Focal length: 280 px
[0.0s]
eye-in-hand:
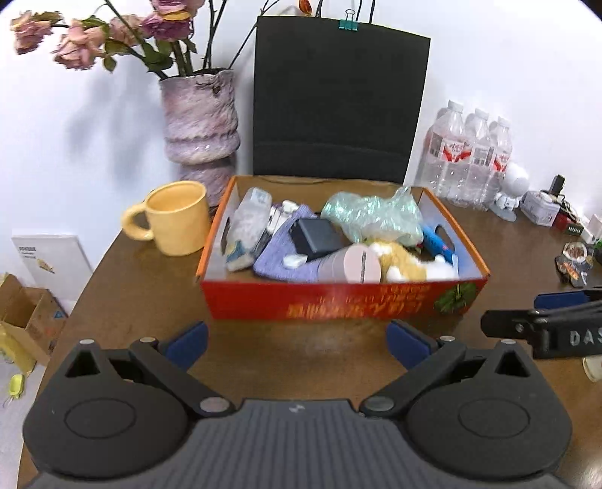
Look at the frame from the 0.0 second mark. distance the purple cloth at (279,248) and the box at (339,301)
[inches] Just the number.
4.2
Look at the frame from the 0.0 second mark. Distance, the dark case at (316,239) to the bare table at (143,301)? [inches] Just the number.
9.3
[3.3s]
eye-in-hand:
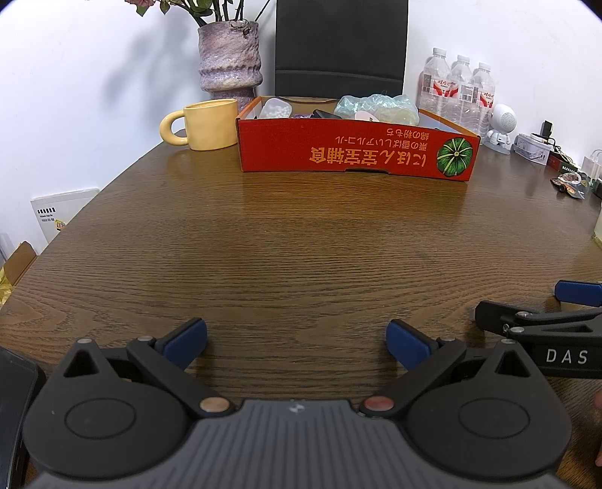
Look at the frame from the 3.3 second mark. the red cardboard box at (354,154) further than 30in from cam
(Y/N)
N
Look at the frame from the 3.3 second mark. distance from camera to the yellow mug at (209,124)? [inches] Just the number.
15.7
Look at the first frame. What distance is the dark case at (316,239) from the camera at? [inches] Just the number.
13.6
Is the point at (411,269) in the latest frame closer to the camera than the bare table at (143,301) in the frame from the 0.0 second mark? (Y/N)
Y
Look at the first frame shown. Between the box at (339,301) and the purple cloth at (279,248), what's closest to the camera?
box
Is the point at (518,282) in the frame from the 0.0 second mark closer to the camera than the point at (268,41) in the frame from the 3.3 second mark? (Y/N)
Y
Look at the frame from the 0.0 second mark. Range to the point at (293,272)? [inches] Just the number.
12.6
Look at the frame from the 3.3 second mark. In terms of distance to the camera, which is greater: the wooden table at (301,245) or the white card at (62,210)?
white card
